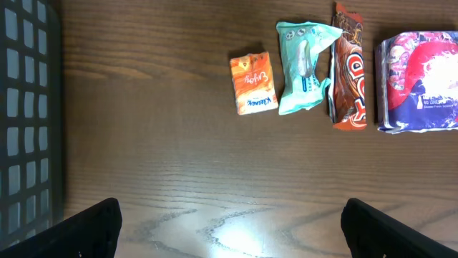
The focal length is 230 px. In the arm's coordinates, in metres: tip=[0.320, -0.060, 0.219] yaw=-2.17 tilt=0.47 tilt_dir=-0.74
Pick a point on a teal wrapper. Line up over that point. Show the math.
Teal wrapper: at (304, 66)
Going straight down, the gripper lands at: (217, 155)
Gap right in the picture ≈ 0.104 m
Gap up in the picture ≈ 0.115 m
Picture right, in the arm's axes = (cos(yaw), sin(yaw)) = (cos(-2.17), sin(-2.17)) = (-0.564, -0.826)
Picture up, in the arm's axes = (-sin(yaw), cos(yaw)) = (0.826, -0.564)
Move = gap right · picture right + gap up · picture up = 0.104 · (-0.564, -0.826) + 0.115 · (0.826, -0.564) = (0.036, -0.151) m
Goal = tip + move = (0.320, -0.060) + (0.036, -0.151) = (0.356, -0.211) m
Distance to move = √(0.036² + (-0.151)²) = 0.155 m
Lined up to begin with (within 0.02 m)? 0.155 ≥ 0.02, so no
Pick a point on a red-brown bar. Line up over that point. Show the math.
Red-brown bar: at (348, 68)
Going straight down, the gripper lands at: (217, 155)
Gap right in the picture ≈ 0.165 m
Gap up in the picture ≈ 0.116 m
Picture right, in the arm's axes = (cos(yaw), sin(yaw)) = (cos(-2.17), sin(-2.17)) = (-0.564, -0.826)
Picture up, in the arm's axes = (-sin(yaw), cos(yaw)) = (0.826, -0.564)
Move = gap right · picture right + gap up · picture up = 0.165 · (-0.564, -0.826) + 0.116 · (0.826, -0.564) = (0.003, -0.202) m
Goal = tip + move = (0.320, -0.060) + (0.003, -0.202) = (0.323, -0.262) m
Distance to move = √(0.003² + (-0.202)²) = 0.202 m
Lined up to begin with (within 0.02 m)? 0.202 ≥ 0.02, so no
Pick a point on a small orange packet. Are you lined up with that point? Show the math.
Small orange packet: at (254, 83)
Going straight down, the gripper lands at: (217, 155)
Gap right in the picture ≈ 0.044 m
Gap up in the picture ≈ 0.094 m
Picture right, in the arm's axes = (cos(yaw), sin(yaw)) = (cos(-2.17), sin(-2.17)) = (-0.564, -0.826)
Picture up, in the arm's axes = (-sin(yaw), cos(yaw)) = (0.826, -0.564)
Move = gap right · picture right + gap up · picture up = 0.044 · (-0.564, -0.826) + 0.094 · (0.826, -0.564) = (0.053, -0.089) m
Goal = tip + move = (0.320, -0.060) + (0.053, -0.089) = (0.373, -0.149) m
Distance to move = √(0.053² + (-0.089)²) = 0.104 m
Lined up (within 0.02 m)? 0.104 ≥ 0.02, so no
